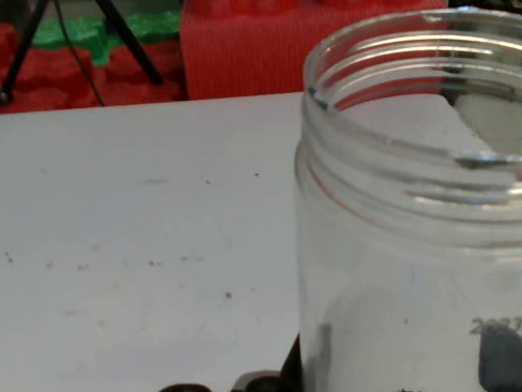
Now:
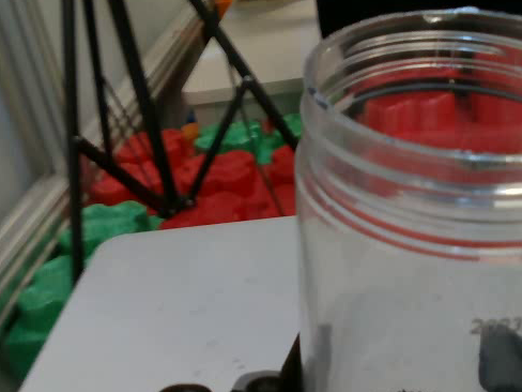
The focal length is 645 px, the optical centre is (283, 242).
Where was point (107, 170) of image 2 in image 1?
out of view
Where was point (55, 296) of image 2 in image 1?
out of view
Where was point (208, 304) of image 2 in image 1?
out of view
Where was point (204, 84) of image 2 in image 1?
out of view
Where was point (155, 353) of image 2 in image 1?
out of view
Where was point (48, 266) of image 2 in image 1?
out of view
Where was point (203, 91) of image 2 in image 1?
out of view
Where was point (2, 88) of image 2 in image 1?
out of view
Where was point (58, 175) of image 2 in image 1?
out of view
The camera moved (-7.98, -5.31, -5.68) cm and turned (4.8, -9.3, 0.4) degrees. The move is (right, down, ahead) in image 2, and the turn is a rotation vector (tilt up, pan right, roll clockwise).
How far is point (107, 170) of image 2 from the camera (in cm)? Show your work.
In image 1: out of view, so can't triangulate
Estimated depth ≈ 81.2 cm
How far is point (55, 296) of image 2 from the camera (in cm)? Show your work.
In image 1: out of view, so can't triangulate
Estimated depth ≈ 81.4 cm
